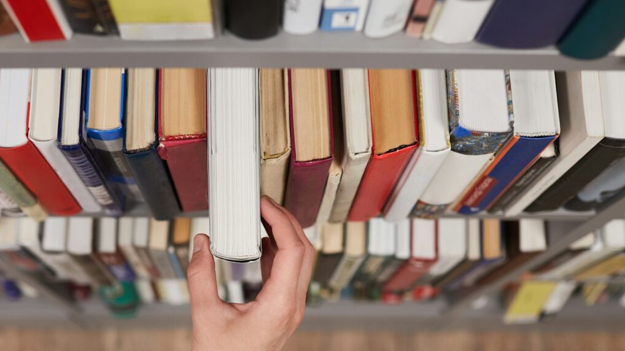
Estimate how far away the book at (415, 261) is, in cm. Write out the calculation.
Opposite edges: (430, 219), (400, 293)
Real size ≈ 15.3 cm
Size in the image = √((430 - 400)² + (293 - 219)²) = 80 px
Focal length ≈ 580 px
Distance = focal length × real size / size in the image = 580 × 15.3 / 80 = 110.9 cm
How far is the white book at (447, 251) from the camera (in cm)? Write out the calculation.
Opposite edges: (451, 217), (439, 276)
Real size ≈ 11.4 cm
Size in the image = √((451 - 439)² + (276 - 217)²) = 60 px
Distance = focal length × real size / size in the image = 580 × 11.4 / 60 = 110.2 cm
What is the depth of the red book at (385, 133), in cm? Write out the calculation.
Opposite edges: (396, 68), (377, 216)
Real size ≈ 17.5 cm
Size in the image = √((396 - 377)² + (216 - 68)²) = 149 px
Distance = focal length × real size / size in the image = 580 × 17.5 / 149 = 68.1 cm
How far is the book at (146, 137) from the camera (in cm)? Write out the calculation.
Opposite edges: (132, 67), (159, 219)
Real size ≈ 17.6 cm
Size in the image = √((159 - 132)² + (219 - 67)²) = 154 px
Distance = focal length × real size / size in the image = 580 × 17.6 / 154 = 66.3 cm
